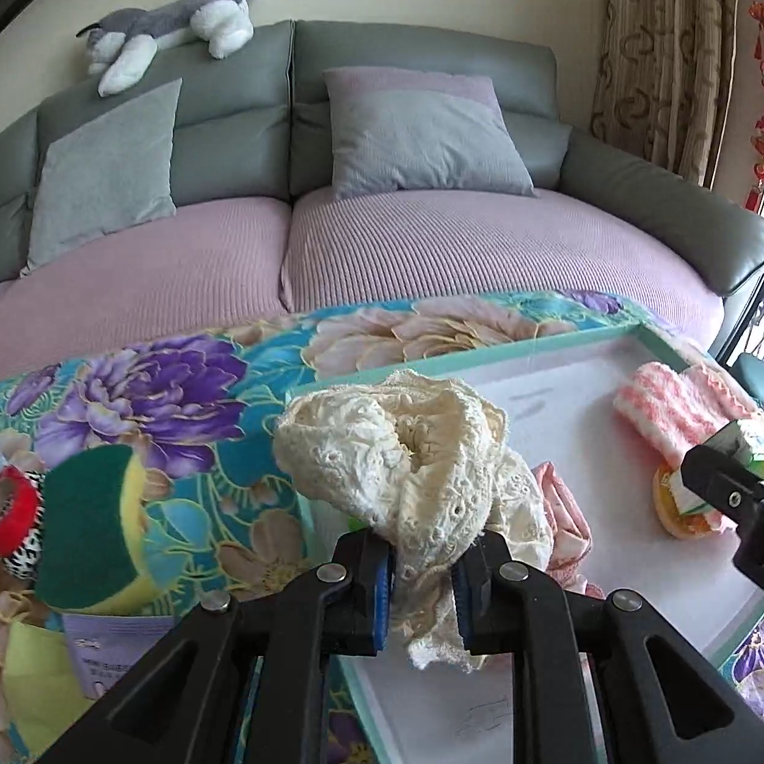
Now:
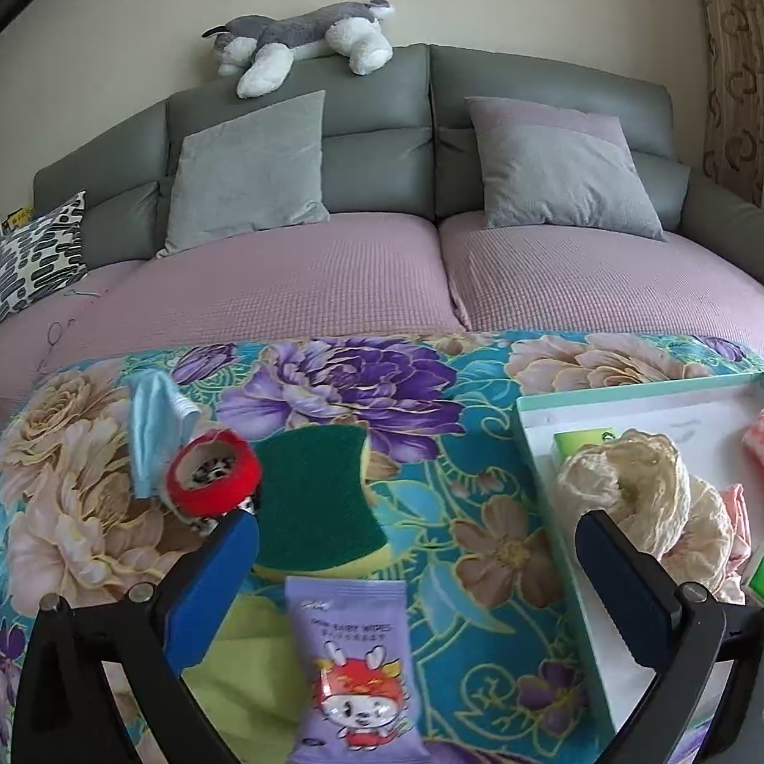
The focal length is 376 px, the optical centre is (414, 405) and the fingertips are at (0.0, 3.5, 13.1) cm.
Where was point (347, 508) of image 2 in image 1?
[111, 537]
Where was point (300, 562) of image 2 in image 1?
[73, 598]
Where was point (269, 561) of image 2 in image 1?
[50, 599]
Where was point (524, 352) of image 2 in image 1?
[330, 331]
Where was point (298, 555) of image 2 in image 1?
[72, 591]
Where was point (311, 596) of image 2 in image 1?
[83, 635]
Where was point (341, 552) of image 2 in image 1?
[105, 587]
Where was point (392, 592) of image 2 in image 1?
[158, 628]
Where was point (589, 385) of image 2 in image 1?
[402, 360]
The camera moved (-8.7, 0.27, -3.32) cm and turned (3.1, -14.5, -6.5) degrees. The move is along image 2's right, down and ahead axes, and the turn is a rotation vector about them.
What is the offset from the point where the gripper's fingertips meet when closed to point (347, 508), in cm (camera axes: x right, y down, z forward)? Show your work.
In image 1: (111, 537)
Lens distortion: too large to triangulate
Estimated depth ≈ 19.2 cm
Right of the camera ≈ -3.6 cm
Down from the camera ≈ 5.4 cm
Offset = (right, down, depth) - fingertips = (-3.6, 5.4, 19.2) - (0.0, 3.5, 13.1) = (-3.6, 1.9, 6.1) cm
Would closing now pinch that exact spot? no
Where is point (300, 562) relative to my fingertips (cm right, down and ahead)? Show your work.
In image 1: (73, 598)
Lens distortion: too large to triangulate
Estimated depth ≈ 17.0 cm
Right of the camera ≈ -5.7 cm
Down from the camera ≈ 7.8 cm
Offset = (right, down, depth) - fingertips = (-5.7, 7.8, 17.0) - (0.0, 3.5, 13.1) = (-5.7, 4.3, 3.9) cm
Would closing now pinch that exact spot? no
